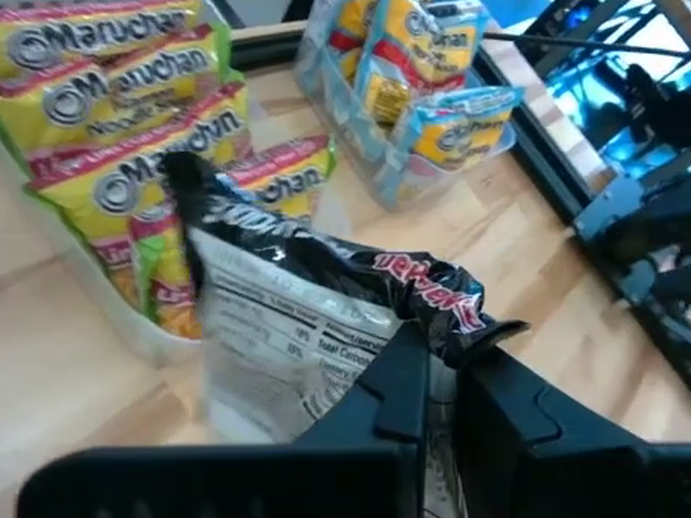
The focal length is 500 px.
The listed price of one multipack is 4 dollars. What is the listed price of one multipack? 4 dollars
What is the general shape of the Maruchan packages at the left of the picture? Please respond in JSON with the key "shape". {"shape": "rectangular"}
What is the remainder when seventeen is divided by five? The remainder is two.
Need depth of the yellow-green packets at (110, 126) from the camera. Around 0.276 m
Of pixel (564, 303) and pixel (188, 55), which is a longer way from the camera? Pixel (564, 303)
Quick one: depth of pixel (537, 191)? Around 0.615 m
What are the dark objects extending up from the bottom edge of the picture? Gripper fingers
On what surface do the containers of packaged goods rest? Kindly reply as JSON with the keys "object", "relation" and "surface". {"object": "containers", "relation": "on", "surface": "wooden tabletop"}
